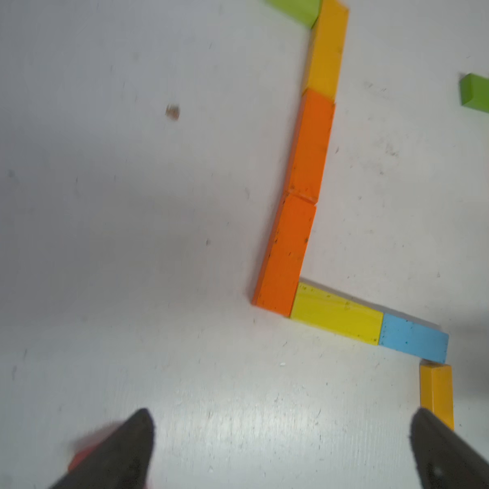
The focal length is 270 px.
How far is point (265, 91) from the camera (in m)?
0.239
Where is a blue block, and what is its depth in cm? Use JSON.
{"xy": [418, 340], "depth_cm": 26.6}
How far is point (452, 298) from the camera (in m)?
0.304
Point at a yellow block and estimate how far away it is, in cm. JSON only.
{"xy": [326, 311], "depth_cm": 22.9}
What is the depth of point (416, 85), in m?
0.312
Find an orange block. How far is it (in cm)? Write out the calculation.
Pixel: (283, 262)
Edges: (270, 310), (301, 198)
Size in pixels = √((301 − 270)² + (310 − 198)²) = 116 px
True size ≈ 9.0 cm
Depth = focal length × true size ÷ size in pixels = 270 × 9.0 ÷ 116 = 20.9 cm
